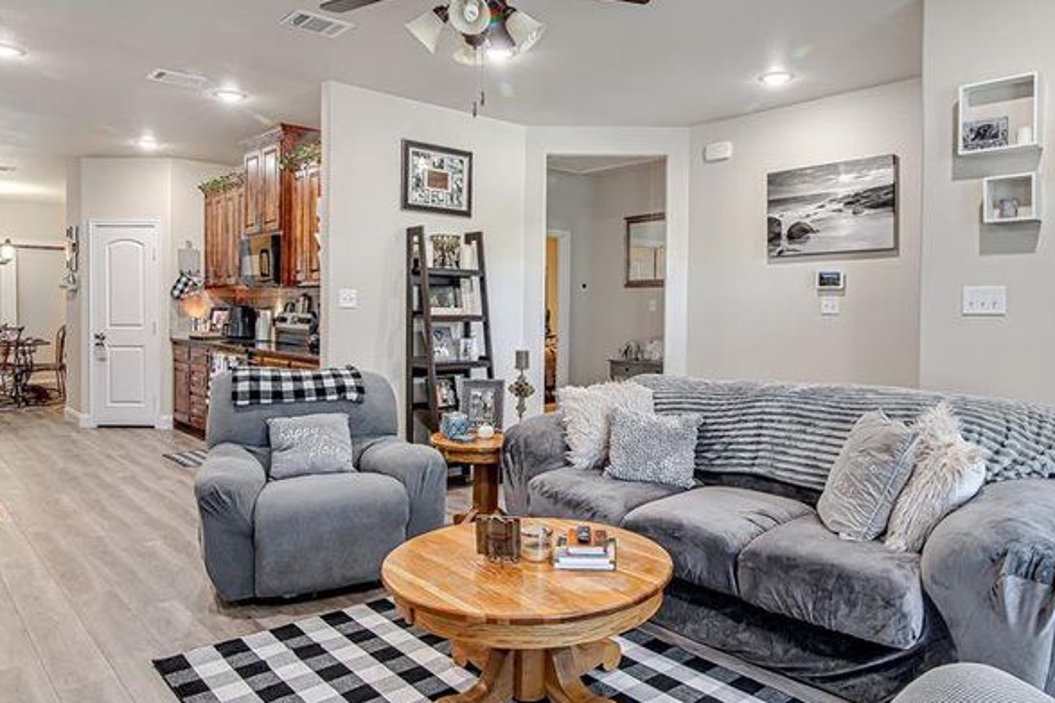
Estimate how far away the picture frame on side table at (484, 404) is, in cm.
432.8
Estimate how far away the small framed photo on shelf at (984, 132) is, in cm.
318.2
